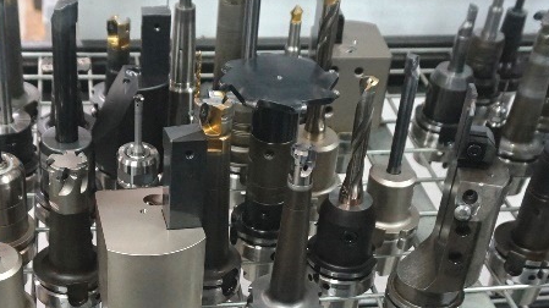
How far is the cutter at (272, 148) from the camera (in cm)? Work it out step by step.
Edge pixels: (332, 72), (251, 278)
Actual size across the line of sight ≈ 19.5 cm
Size in the image = √((332 − 251)² + (278 − 72)²) = 221 px
Focal length ≈ 830 px
Distance from the camera = focal length × actual size / size in the image = 830 × 19.5 / 221 = 73.2 cm
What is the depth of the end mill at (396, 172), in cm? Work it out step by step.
Edge pixels: (407, 55), (406, 251)
Actual size across the line of sight ≈ 17.5 cm
Size in the image = √((407 − 406)² + (251 − 55)²) = 196 px
Distance from the camera = focal length × actual size / size in the image = 830 × 17.5 / 196 = 74.1 cm
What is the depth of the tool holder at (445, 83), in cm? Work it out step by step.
Edge pixels: (476, 5), (422, 161)
Actual size across the line of sight ≈ 18.3 cm
Size in the image = √((476 − 422)² + (161 − 5)²) = 165 px
Distance from the camera = focal length × actual size / size in the image = 830 × 18.3 / 165 = 92.1 cm
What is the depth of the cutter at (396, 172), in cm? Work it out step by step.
Edge pixels: (407, 56), (404, 253)
Actual size across the line of sight ≈ 17.6 cm
Size in the image = √((407 − 404)² + (253 − 56)²) = 197 px
Distance from the camera = focal length × actual size / size in the image = 830 × 17.6 / 197 = 74.2 cm
